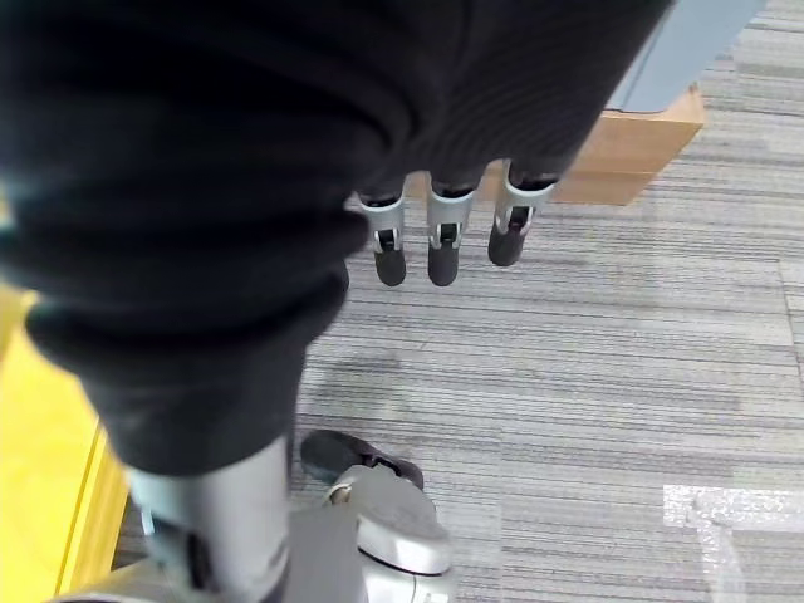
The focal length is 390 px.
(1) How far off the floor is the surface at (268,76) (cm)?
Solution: It's 61.9cm up.
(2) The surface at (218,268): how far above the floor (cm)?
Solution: It's 60.9cm up.
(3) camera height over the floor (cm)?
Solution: The camera is at 65.8cm.
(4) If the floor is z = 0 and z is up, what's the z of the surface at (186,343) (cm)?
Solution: It's 60.5cm up.
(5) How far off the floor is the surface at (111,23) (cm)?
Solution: Its height is 62.6cm.
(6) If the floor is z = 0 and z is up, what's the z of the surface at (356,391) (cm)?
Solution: Its height is 0.0cm.
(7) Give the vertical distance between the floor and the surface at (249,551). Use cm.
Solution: It's 53.2cm up.
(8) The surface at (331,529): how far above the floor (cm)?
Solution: Its height is 40.2cm.
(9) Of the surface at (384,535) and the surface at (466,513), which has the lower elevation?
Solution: The surface at (466,513) is lower.
